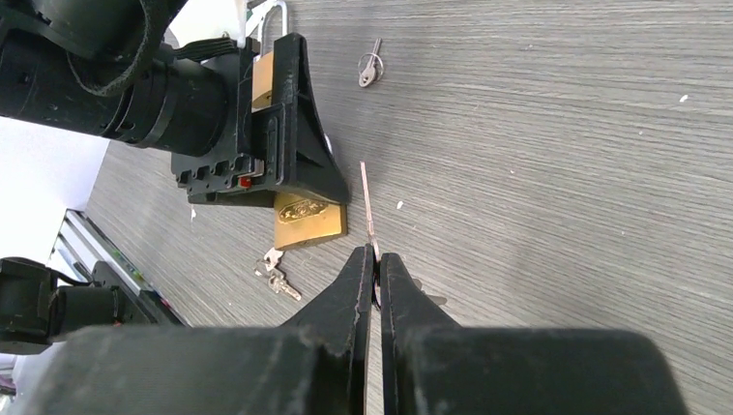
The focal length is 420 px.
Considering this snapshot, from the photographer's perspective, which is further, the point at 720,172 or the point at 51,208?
the point at 51,208

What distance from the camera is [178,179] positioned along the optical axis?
0.952 feet

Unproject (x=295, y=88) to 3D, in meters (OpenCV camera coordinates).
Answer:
(-0.044, -0.074, 0.262)

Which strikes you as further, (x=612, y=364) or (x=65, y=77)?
(x=65, y=77)

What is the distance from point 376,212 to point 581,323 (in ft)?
0.51

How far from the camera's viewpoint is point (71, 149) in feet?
2.31

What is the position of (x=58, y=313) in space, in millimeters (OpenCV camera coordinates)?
(-333, 115, 462)

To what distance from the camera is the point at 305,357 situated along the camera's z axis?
0.127 feet

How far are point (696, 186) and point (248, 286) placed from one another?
338 millimetres

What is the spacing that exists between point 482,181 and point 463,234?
0.116 feet

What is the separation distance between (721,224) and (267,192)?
0.30 meters

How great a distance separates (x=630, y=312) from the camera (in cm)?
19.7

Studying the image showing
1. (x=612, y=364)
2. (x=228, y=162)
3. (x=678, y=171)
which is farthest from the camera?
(x=228, y=162)

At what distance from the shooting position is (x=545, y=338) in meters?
0.03

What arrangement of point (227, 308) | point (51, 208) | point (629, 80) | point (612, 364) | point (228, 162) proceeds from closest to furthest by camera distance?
point (612, 364), point (629, 80), point (228, 162), point (227, 308), point (51, 208)

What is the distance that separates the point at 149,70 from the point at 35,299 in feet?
1.16

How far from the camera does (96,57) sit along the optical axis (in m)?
0.19

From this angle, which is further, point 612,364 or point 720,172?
point 720,172

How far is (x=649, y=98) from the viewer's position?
21.1cm

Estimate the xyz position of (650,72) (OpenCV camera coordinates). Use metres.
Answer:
(0.150, -0.072, 0.213)

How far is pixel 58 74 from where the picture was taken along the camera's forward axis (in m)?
0.19

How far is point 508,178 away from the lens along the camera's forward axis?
0.25m

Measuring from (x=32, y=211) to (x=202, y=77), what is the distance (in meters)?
0.64
